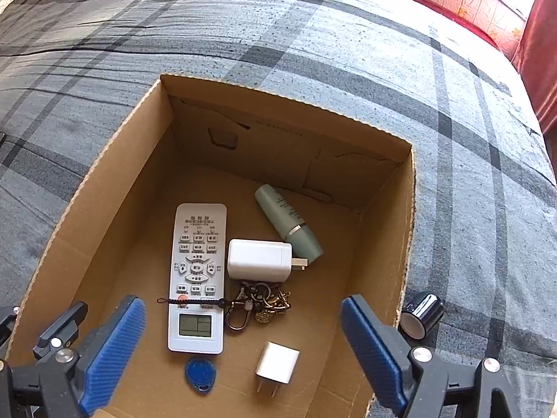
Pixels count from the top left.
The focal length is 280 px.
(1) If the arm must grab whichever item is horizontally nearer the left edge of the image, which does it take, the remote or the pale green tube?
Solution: the remote
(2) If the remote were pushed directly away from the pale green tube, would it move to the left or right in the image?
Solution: left
